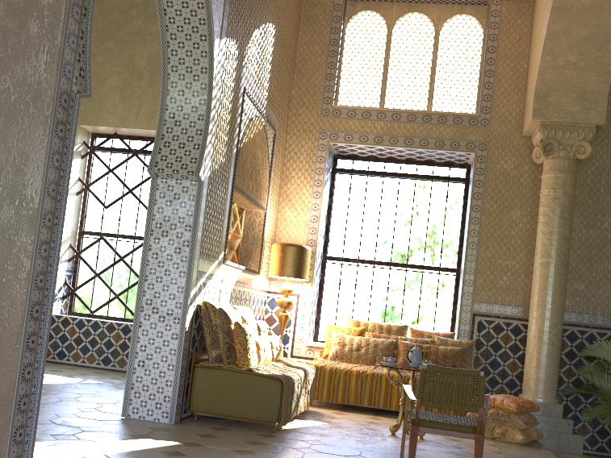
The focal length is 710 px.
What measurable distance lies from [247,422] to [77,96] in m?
5.51

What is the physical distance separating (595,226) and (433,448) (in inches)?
241

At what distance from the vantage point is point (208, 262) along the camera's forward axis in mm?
9797

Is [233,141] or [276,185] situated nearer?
[233,141]

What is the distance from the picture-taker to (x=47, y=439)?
7.13m

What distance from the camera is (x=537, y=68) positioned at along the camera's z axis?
12548 mm

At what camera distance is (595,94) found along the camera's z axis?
489 inches

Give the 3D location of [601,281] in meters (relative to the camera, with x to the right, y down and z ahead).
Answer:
(5.39, 0.95, 13.05)

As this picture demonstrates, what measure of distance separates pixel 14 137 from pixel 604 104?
10.4m

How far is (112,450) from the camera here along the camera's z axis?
6996 millimetres

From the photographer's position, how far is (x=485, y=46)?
45.9 ft

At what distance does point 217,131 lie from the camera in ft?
31.8

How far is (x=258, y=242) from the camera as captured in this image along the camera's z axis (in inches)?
507

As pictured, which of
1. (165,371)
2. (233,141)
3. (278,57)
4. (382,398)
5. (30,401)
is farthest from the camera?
(278,57)

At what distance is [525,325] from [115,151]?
917 centimetres

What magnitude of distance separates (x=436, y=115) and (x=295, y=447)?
309 inches

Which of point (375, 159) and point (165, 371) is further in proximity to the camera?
point (375, 159)

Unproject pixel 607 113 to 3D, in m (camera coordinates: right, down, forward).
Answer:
(5.58, -2.13, 13.45)

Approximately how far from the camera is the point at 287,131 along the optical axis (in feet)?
47.0

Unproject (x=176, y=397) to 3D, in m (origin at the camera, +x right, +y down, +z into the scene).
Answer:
(-1.62, 2.12, 8.83)

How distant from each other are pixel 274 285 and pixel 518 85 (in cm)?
601

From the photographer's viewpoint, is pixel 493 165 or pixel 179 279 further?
pixel 493 165

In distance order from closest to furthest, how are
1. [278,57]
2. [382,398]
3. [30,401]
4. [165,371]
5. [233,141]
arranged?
[30,401], [165,371], [233,141], [382,398], [278,57]
